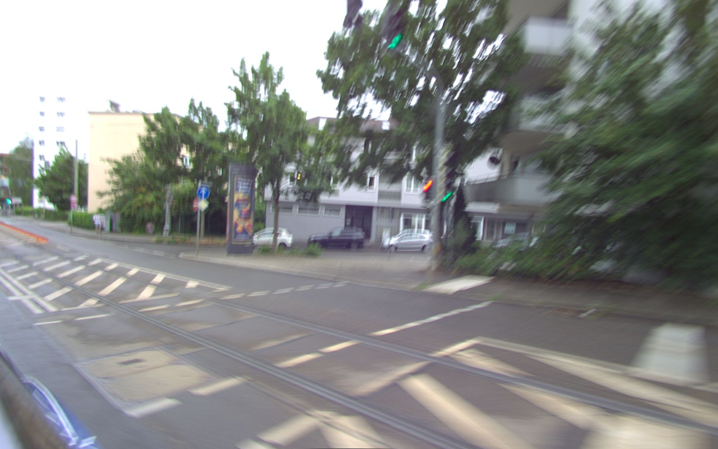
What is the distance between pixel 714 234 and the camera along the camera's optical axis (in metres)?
8.11

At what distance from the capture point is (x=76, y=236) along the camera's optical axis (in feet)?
109

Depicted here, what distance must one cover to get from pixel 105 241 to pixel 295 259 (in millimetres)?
19644

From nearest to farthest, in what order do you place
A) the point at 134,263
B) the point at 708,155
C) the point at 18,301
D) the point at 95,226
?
the point at 708,155 < the point at 18,301 < the point at 134,263 < the point at 95,226

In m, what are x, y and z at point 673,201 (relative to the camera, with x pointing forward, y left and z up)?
(8.04, -6.89, 0.45)

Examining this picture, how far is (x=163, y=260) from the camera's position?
18505mm

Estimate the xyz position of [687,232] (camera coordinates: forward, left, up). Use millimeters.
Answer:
(8404, -7520, -210)

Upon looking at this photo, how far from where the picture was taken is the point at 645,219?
8.78 m

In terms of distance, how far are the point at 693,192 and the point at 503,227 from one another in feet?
91.6

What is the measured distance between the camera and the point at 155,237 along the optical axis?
3329 cm

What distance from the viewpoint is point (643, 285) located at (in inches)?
388

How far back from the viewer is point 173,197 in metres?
30.0

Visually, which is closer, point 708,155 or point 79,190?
point 708,155

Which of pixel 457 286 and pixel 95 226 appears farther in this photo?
pixel 95 226

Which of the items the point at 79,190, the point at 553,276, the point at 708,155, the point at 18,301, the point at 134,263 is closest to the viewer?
the point at 708,155

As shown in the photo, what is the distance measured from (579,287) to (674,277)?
2065 mm

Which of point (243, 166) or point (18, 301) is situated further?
point (243, 166)

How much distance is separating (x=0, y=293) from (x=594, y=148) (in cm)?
1475

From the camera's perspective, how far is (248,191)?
20.1m

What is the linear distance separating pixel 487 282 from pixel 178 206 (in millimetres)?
30188

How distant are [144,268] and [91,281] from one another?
3.61 meters

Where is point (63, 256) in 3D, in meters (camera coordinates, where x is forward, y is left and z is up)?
(18.25, 14.20, -1.61)

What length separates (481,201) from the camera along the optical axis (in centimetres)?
1687
